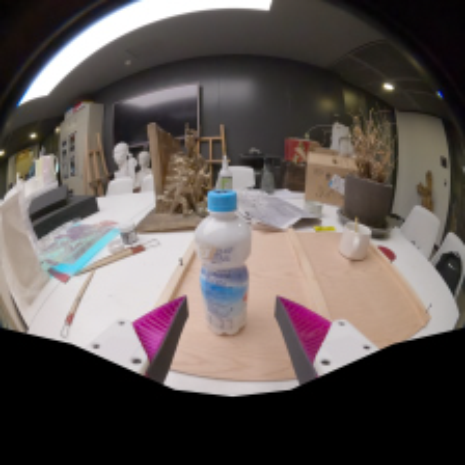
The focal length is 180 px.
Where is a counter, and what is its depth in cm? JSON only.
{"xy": [353, 291], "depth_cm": 30.5}
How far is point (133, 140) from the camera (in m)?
2.177
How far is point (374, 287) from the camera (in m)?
0.303
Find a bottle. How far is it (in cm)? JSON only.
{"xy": [223, 266], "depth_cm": 19.0}
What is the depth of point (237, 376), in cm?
16.9
